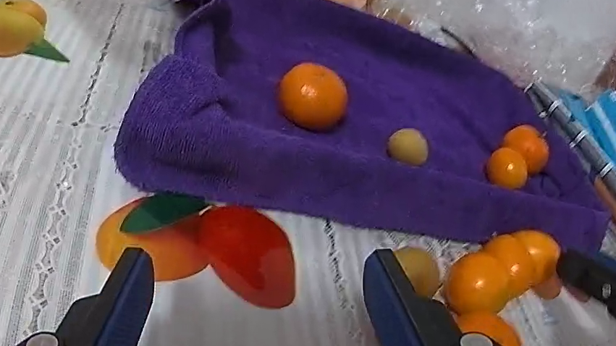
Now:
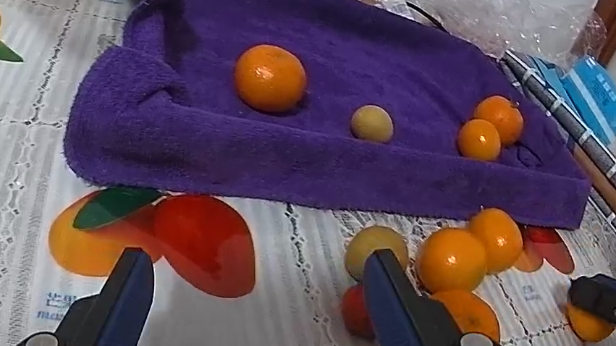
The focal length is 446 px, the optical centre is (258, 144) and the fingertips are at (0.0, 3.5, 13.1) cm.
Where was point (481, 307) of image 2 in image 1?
[505, 329]
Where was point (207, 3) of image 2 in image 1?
[251, 17]
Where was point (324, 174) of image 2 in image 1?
[362, 193]
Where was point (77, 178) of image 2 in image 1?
[126, 183]
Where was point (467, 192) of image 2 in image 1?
[495, 219]
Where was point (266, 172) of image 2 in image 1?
[309, 188]
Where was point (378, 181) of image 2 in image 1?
[412, 202]
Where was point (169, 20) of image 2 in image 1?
[217, 32]
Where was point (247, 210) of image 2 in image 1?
[289, 224]
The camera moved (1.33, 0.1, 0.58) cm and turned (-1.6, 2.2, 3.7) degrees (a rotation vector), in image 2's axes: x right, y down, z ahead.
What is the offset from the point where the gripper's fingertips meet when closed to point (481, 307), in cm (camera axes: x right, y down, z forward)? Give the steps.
Match in image 1: (505, 329)
Lens distortion: too large to triangulate
Depth by eye ≈ 15.7 cm
Right of the camera ≈ 9.1 cm
Down from the camera ≈ 6.7 cm
From the fingertips = (right, down, depth) − fingertips = (9.1, 6.7, 15.7) − (0.0, 3.5, 13.1) = (9.1, 3.2, 2.6) cm
Between the fingers? no
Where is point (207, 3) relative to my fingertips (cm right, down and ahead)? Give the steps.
Match in image 1: (251, 17)
Lens distortion: too large to triangulate
Depth by eye ≈ 32.5 cm
Right of the camera ≈ -3.9 cm
Down from the camera ≈ -10.7 cm
From the fingertips = (right, down, depth) − fingertips = (-3.9, -10.7, 32.5) − (0.0, 3.5, 13.1) = (-3.9, -14.2, 19.4) cm
Between the fingers? no
